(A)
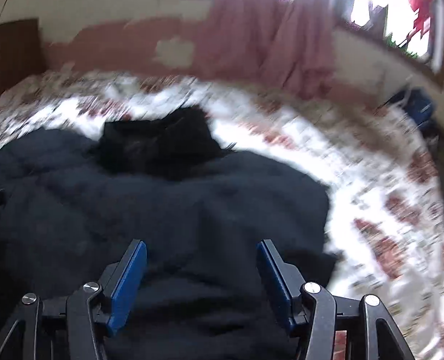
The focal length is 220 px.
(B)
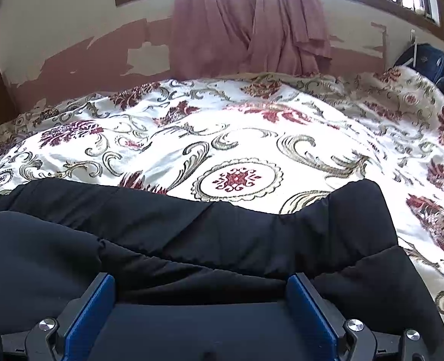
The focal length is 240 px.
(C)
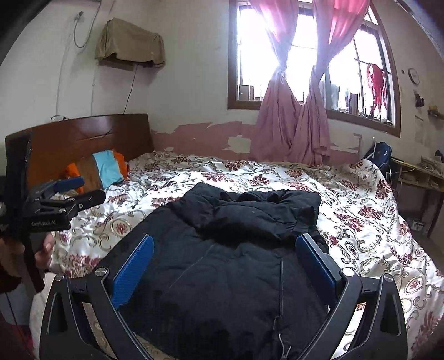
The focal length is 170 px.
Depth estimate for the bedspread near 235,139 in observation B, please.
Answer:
about 26.9 cm
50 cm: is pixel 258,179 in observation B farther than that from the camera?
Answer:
nope
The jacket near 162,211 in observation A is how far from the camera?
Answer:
about 20.1 cm
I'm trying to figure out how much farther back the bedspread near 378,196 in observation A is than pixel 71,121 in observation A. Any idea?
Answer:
about 10.2 cm
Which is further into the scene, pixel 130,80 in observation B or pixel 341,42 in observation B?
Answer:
pixel 130,80 in observation B
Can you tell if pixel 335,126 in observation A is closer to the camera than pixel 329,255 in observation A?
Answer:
nope
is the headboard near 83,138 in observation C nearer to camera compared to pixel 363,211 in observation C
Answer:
nope
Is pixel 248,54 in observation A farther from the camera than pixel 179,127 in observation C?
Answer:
nope
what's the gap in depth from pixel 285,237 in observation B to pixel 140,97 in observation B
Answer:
about 59.4 cm
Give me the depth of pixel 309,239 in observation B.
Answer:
about 12.7 cm
